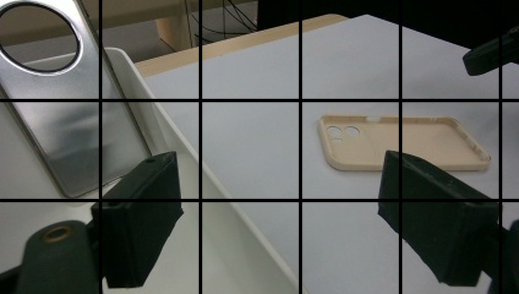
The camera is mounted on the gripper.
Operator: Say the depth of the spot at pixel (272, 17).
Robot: The spot at pixel (272, 17) sits 153.4 cm from the camera.
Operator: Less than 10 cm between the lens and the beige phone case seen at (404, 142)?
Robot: No
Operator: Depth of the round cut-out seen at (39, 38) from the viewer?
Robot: The round cut-out seen at (39, 38) is at a depth of 131.4 cm.
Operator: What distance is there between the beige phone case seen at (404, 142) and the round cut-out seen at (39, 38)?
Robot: The distance of the beige phone case seen at (404, 142) from the round cut-out seen at (39, 38) is about 170.2 cm.
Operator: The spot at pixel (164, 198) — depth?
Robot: The depth at the spot at pixel (164, 198) is 8.5 cm.
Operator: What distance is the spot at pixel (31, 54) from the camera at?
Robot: The camera is separated from the spot at pixel (31, 54) by 191.5 cm.
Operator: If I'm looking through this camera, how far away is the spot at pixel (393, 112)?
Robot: Along the camera's viewing axis, the spot at pixel (393, 112) is 34.4 cm out.
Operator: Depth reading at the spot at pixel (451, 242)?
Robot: The distance between the camera and the spot at pixel (451, 242) comes out to 6.7 cm.
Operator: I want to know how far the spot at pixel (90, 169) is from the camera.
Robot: The camera is separated from the spot at pixel (90, 169) by 23.3 cm.
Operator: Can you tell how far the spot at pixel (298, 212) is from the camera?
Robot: The camera sees the spot at pixel (298, 212) at a depth of 22.9 cm.
